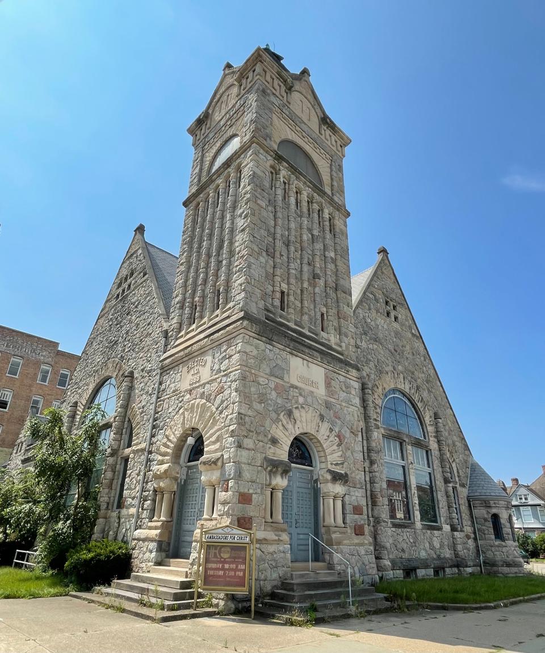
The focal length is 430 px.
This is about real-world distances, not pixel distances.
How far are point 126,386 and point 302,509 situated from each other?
7.88 metres

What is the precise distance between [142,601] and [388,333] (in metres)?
13.5

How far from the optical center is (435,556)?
1511 centimetres

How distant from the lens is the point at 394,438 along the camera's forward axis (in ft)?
52.1

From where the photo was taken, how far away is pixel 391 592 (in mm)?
10016

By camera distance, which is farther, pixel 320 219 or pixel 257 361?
pixel 320 219

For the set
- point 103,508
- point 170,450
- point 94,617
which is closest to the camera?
point 94,617

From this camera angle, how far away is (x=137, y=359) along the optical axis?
15.9 m

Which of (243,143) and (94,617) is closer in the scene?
(94,617)

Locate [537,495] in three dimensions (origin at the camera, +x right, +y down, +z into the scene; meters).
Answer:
(32.91, 21.06, 53.12)

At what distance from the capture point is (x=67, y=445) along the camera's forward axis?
1454 cm

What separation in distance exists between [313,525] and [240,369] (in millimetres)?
4588

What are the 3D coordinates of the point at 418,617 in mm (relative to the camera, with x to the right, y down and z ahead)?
(2821, 5636, 8281)

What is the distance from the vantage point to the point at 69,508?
47.0 ft

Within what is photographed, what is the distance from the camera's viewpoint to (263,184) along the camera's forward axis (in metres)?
13.6

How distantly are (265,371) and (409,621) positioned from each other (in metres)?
5.84

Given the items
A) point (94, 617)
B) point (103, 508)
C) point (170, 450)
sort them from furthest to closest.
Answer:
point (103, 508)
point (170, 450)
point (94, 617)

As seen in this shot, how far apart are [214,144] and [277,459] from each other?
42.0 feet

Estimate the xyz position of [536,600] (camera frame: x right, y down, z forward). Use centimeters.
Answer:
(691, 717, 1120)

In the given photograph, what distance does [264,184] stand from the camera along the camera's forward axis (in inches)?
538

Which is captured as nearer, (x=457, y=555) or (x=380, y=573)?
(x=380, y=573)

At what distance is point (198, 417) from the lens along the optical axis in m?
11.0

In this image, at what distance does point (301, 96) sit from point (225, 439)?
14.4m
